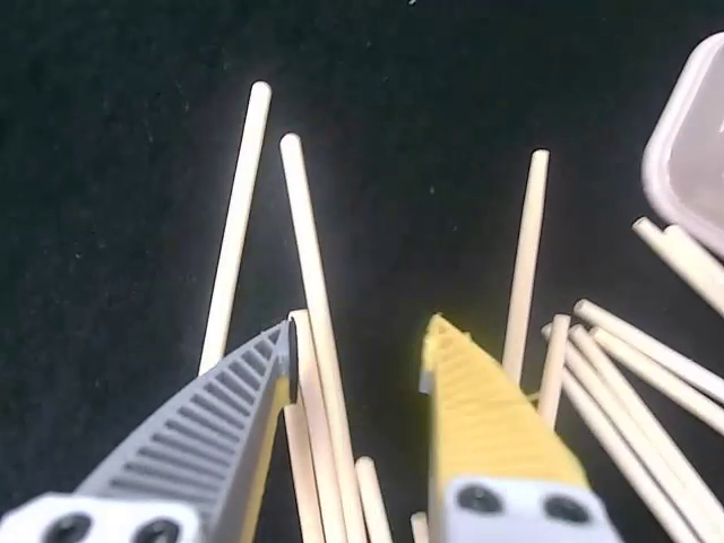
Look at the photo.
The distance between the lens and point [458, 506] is 7.5 centimetres.
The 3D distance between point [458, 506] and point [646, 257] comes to 13.1 centimetres.
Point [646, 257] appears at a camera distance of 17.0 centimetres.
